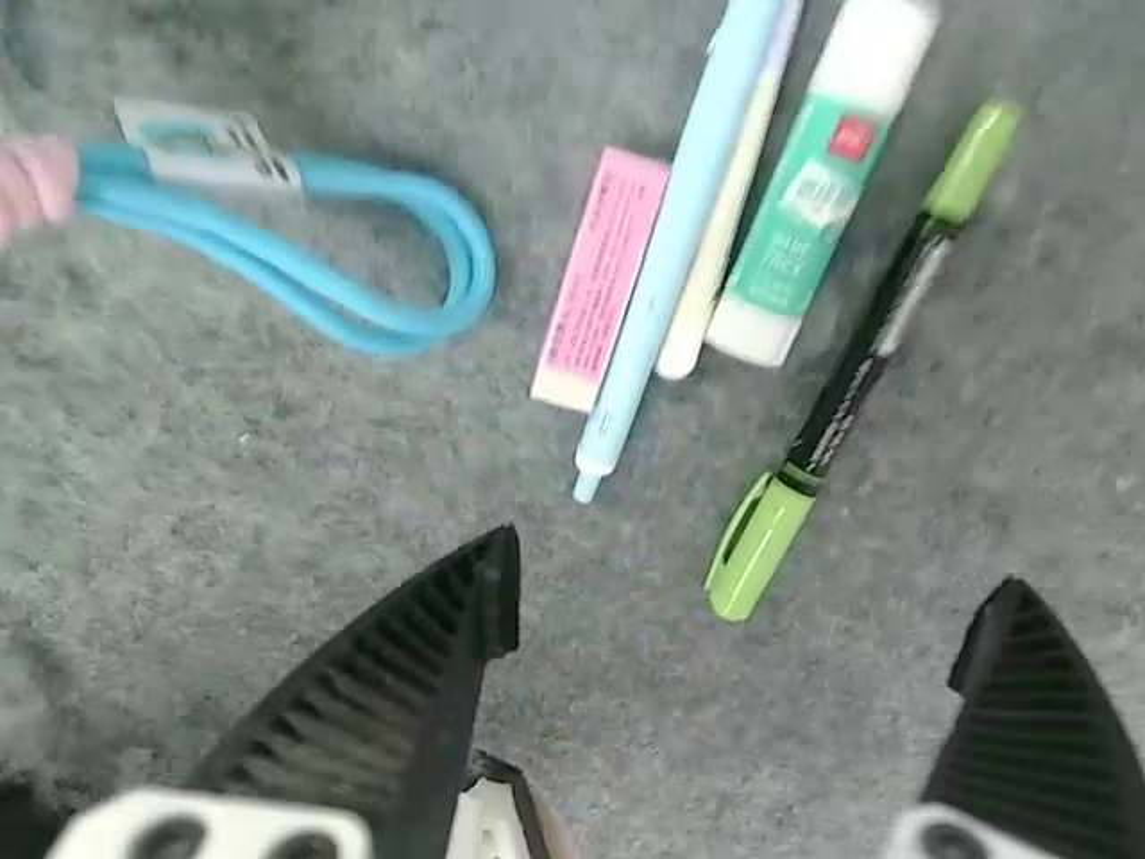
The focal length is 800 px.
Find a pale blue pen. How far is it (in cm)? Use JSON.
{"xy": [680, 233], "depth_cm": 18.3}
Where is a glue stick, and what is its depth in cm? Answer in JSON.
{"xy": [823, 178], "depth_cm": 17.7}
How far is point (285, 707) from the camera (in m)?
0.089
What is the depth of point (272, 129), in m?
0.186
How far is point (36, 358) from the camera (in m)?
0.201
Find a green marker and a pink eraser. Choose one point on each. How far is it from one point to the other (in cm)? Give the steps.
Green marker: at (857, 360), depth ≈ 19.8 cm
Pink eraser: at (598, 278), depth ≈ 18.5 cm
Gap in the image plane ≈ 6.6 cm
Depth gap = 19.8 - 18.5 = 1.3 cm
Total distance = sqrt(gap in the image plane^2 + depth gap^2) = sqrt(6.6^2 + 1.3^2) = 6.7 cm
